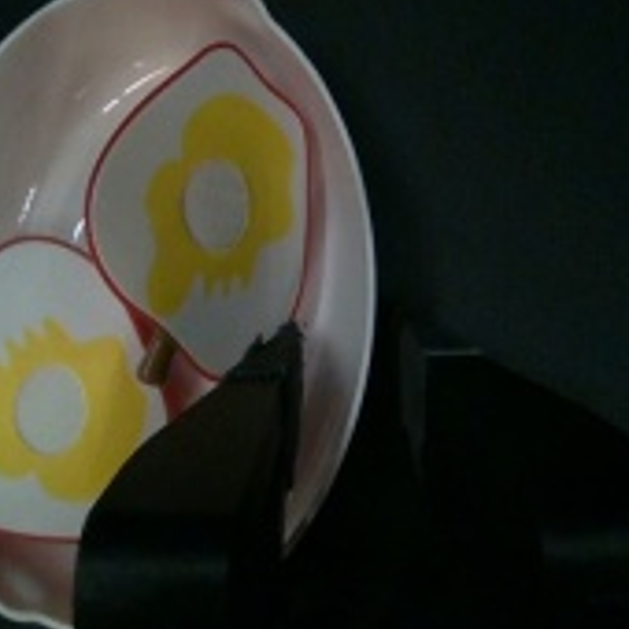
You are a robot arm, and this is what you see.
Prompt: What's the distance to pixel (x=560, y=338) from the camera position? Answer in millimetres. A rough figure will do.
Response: 141mm

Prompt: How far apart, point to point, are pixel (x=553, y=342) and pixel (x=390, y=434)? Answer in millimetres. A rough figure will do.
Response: 43mm

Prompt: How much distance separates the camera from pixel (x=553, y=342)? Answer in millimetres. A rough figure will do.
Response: 141mm

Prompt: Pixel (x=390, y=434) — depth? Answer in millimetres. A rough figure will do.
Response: 146mm

